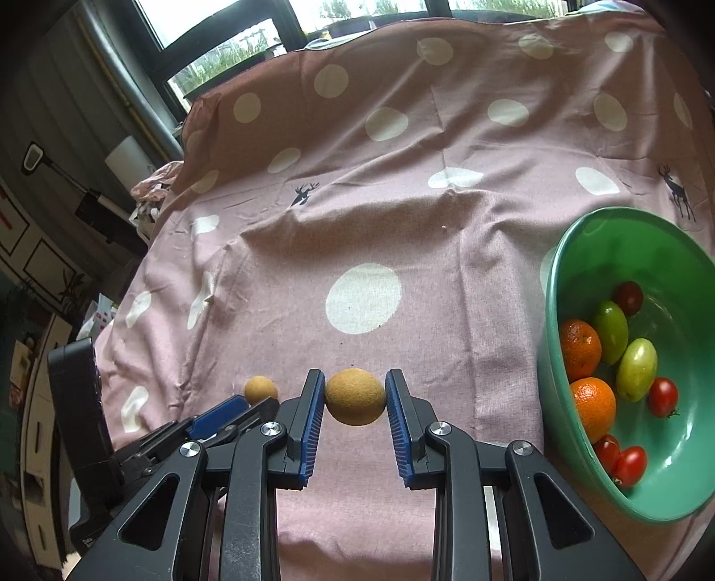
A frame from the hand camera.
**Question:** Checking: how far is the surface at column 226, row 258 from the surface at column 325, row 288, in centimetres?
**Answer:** About 12.5 cm.

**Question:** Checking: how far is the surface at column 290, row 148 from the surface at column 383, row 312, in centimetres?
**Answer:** About 40.3 cm.

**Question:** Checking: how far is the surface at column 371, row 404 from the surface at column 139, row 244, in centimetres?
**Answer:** About 147.4 cm.

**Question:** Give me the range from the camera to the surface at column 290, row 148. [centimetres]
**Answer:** About 44.9 cm.

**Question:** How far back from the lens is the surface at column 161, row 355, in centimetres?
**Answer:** About 25.1 cm.

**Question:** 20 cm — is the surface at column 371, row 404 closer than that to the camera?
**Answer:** Yep.

